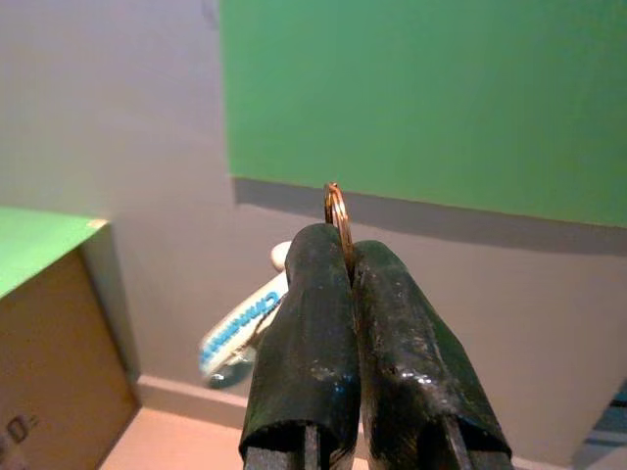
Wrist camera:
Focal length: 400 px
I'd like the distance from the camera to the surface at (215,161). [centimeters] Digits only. 56.2
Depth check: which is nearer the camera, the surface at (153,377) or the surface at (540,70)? surface at (540,70)
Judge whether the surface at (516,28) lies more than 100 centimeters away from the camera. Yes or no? no
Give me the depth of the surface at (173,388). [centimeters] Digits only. 85.6
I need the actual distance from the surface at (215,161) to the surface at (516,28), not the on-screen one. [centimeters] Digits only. 40.5
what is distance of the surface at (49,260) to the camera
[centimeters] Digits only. 57.3
